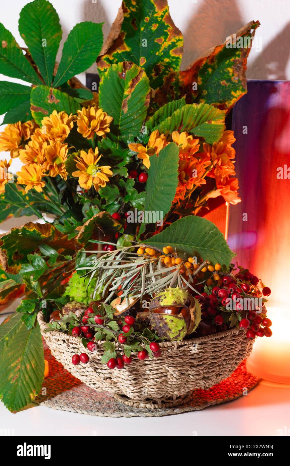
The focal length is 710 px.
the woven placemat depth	88.8 centimeters
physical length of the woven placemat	27.4 centimeters
